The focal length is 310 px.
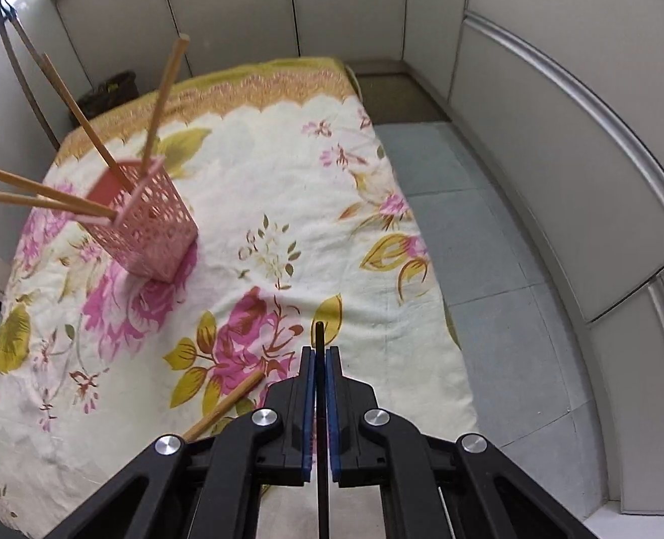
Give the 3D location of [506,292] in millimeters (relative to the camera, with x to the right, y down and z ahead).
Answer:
(380, 46, 596)

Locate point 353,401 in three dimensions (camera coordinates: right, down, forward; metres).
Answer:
(0.007, 0.040, 0.089)

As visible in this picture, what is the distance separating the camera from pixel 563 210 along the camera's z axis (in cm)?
48.6

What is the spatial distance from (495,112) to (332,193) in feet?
1.933

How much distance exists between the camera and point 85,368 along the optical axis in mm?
226

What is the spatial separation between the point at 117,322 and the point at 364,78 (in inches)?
48.02

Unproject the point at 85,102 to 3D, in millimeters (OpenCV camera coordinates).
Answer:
(-843, -598, 699)

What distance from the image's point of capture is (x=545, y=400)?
18.53 inches

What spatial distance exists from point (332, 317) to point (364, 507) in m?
0.152

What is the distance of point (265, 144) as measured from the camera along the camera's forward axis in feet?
1.220

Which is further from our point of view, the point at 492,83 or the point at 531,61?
the point at 492,83

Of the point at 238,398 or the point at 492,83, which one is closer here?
the point at 238,398

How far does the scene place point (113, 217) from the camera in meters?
0.187

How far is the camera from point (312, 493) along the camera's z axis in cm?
17.8

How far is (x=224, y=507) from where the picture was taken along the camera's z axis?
1.77 inches

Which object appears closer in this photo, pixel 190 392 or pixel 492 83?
pixel 190 392

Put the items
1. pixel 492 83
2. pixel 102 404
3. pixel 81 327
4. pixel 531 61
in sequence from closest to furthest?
pixel 102 404, pixel 81 327, pixel 531 61, pixel 492 83

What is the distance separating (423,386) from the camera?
215mm

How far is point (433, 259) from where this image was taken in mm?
644

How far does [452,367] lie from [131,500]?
22.7 centimetres

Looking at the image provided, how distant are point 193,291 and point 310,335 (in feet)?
0.392

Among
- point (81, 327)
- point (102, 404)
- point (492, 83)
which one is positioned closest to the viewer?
point (102, 404)

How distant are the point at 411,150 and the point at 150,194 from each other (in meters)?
0.769
